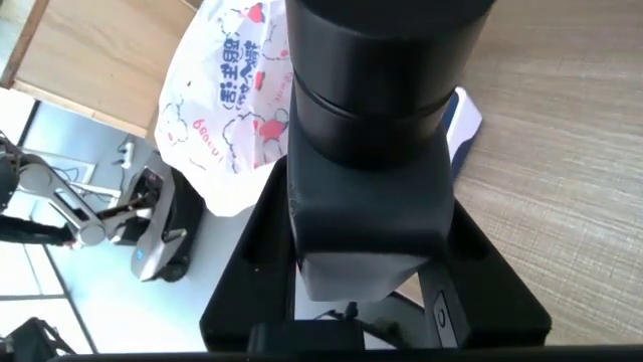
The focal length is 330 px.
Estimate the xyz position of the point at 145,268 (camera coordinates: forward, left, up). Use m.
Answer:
(1.492, 0.797, -0.411)

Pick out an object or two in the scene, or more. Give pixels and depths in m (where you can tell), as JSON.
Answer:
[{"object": "scanner", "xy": [465, 119], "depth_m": 0.302}, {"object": "bag", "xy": [226, 111], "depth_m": 0.480}, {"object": "bottle", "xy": [372, 91]}]

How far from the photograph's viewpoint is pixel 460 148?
0.320 metres

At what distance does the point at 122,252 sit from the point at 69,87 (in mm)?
1854

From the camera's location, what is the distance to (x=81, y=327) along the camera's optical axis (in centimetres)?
229.0

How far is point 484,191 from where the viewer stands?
0.318 metres

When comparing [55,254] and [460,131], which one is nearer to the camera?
[460,131]

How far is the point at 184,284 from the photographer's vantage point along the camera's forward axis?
1686 mm

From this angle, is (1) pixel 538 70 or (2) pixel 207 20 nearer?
(1) pixel 538 70

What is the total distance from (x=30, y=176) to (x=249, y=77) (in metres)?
1.232

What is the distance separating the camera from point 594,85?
28.6 centimetres

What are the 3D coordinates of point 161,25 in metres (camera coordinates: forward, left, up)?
(0.743, 0.360, 0.346)

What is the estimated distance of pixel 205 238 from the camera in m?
1.646

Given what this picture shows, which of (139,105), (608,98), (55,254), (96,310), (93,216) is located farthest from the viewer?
(55,254)

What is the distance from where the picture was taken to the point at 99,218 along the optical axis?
4.928ft

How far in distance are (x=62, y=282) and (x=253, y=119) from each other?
10.186 ft

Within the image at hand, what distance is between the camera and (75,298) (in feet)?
8.246

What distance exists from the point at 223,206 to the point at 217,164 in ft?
0.419
